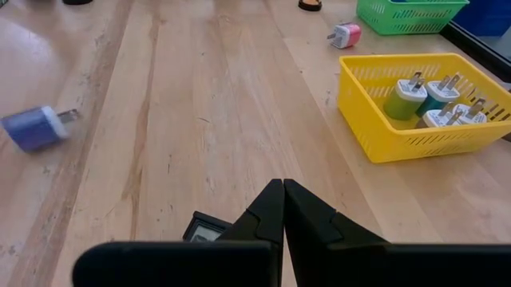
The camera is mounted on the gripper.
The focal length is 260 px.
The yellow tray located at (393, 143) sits 150 mm from the gripper's fingertips.
